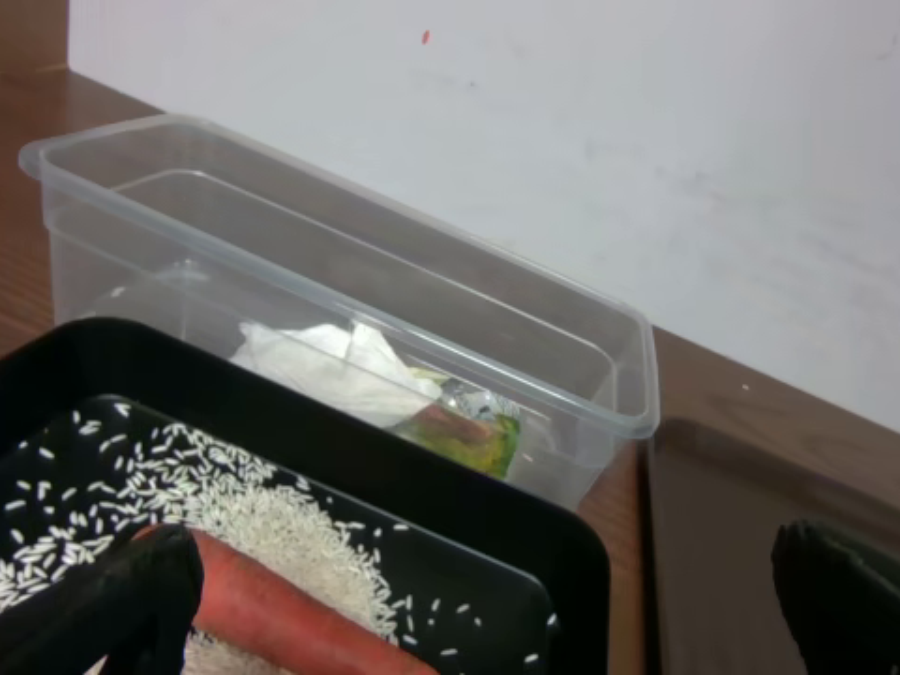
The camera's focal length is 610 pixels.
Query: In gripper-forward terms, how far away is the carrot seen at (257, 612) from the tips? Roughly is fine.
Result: 8 cm
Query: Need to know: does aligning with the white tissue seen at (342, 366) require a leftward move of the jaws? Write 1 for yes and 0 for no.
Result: 1
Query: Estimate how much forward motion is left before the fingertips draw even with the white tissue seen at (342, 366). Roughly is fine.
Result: 20 cm
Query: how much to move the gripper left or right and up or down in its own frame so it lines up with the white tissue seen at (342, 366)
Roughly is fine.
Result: 7 cm to the left / 8 cm down
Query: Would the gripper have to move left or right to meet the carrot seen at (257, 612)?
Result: Left
